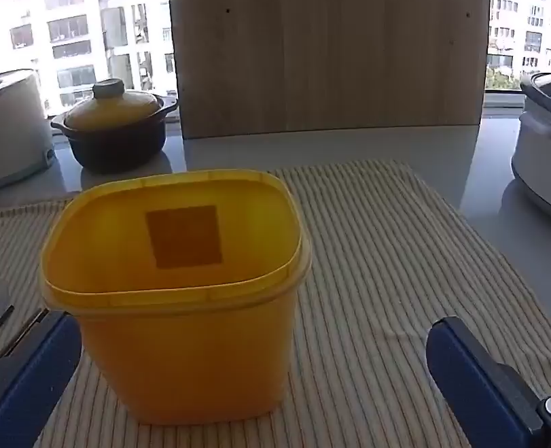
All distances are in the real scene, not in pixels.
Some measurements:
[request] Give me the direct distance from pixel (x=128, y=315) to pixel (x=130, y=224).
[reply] 11.0cm
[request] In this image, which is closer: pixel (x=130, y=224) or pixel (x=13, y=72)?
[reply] pixel (x=130, y=224)
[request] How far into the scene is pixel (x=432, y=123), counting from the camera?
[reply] 71.1cm
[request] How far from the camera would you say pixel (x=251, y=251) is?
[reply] 29.3cm
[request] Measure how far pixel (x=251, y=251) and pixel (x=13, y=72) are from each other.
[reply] 57.5cm
